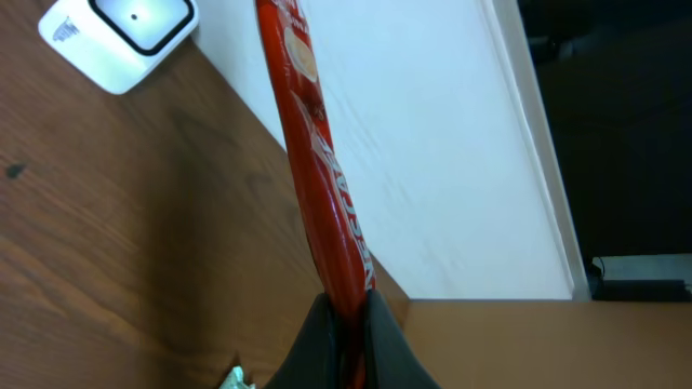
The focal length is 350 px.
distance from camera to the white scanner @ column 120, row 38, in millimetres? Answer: About 337mm.
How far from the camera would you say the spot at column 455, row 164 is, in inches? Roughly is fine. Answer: It's about 20in away.
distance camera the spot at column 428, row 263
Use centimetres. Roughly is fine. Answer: 74cm.
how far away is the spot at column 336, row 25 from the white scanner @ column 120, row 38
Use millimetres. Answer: About 225mm apart.
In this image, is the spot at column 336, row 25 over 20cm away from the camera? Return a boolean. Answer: True
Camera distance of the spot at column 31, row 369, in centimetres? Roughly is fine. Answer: I'd say 30cm.
